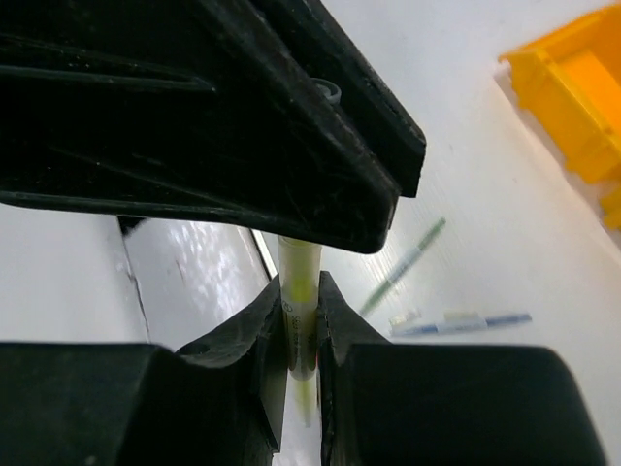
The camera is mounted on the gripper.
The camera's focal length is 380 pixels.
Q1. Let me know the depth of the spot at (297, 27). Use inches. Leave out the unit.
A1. 2.8

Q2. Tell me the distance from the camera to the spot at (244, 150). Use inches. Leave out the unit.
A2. 2.8

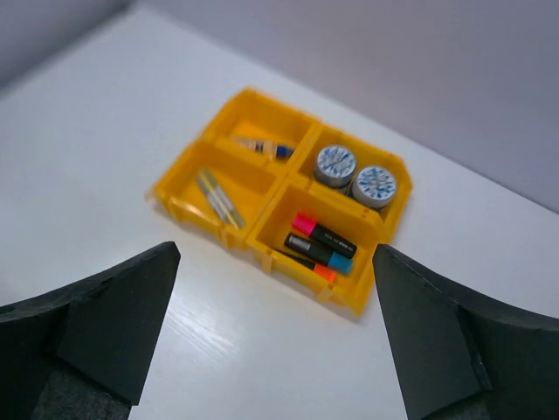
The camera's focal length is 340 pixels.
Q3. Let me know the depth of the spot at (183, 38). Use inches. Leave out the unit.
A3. 29.4

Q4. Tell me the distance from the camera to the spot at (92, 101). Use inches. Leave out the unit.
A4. 25.3

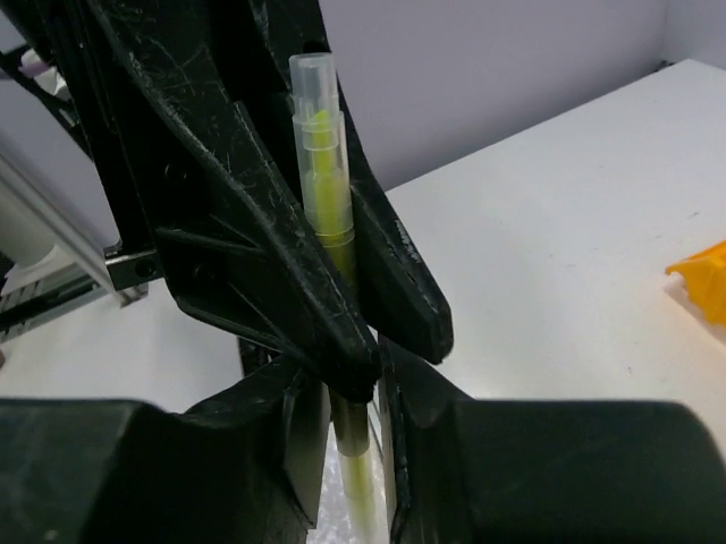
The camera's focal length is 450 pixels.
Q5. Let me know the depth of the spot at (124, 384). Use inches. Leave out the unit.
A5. 23.5

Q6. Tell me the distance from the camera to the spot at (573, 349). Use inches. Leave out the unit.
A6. 17.7

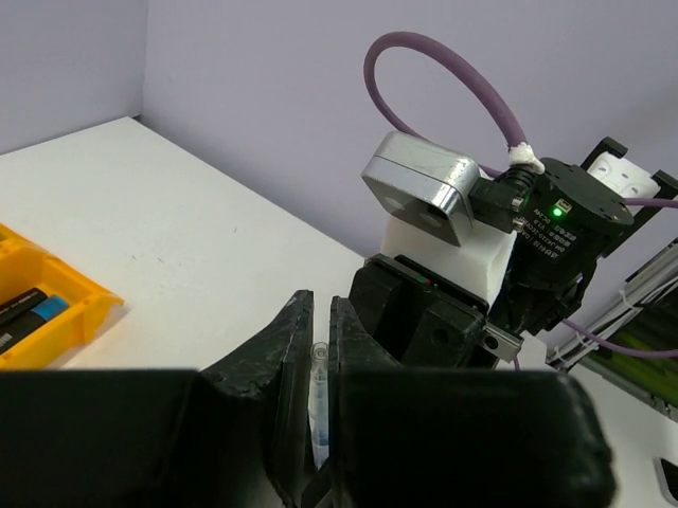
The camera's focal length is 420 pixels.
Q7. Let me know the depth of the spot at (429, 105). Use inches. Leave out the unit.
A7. 26.0

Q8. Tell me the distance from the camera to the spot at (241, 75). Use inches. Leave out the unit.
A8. 30.1

